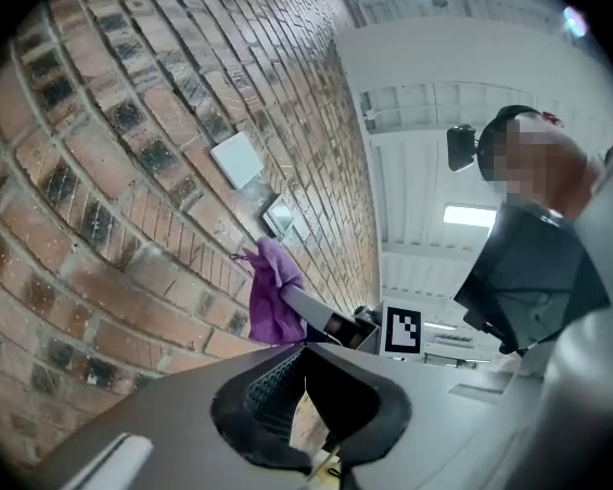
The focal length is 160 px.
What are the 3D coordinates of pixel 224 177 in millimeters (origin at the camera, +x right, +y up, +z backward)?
(-151, 127, -272)

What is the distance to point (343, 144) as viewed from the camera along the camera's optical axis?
740 millimetres

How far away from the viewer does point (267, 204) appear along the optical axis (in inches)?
14.57

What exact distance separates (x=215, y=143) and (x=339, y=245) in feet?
2.073

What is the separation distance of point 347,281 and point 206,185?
0.859 m

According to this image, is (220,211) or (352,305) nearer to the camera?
(220,211)

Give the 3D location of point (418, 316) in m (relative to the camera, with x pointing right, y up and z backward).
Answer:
(0.140, -0.086, -0.172)

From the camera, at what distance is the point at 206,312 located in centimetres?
25.4

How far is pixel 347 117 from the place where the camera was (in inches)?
30.74

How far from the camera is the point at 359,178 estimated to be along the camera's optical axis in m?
0.990

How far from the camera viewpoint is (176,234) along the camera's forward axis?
0.210m

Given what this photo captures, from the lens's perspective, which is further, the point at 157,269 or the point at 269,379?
the point at 157,269

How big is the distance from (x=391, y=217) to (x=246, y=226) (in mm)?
1951

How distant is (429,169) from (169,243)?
185.7cm

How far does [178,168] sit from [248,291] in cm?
27.0

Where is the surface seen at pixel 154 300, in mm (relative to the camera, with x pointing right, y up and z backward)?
(-226, -81, -180)

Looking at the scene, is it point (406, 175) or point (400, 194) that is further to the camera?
point (400, 194)

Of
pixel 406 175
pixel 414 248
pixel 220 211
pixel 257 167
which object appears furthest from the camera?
pixel 414 248

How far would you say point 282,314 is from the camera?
0.664 ft

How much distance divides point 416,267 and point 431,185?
4.283 ft

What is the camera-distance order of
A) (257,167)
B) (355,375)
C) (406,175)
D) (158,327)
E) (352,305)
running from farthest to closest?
(406,175)
(352,305)
(257,167)
(158,327)
(355,375)

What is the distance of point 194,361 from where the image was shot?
22.4cm

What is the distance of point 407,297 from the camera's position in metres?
2.702
